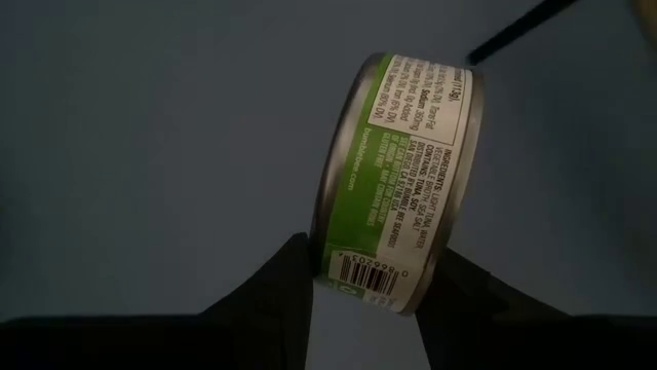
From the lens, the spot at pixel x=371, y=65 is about 9 cm away.
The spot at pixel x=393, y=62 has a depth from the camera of 9 cm.
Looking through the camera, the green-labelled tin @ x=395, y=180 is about 8 cm away.
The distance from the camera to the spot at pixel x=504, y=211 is 31 cm.
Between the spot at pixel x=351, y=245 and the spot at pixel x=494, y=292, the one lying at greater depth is the spot at pixel x=351, y=245.
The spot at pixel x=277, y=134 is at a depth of 29 cm.
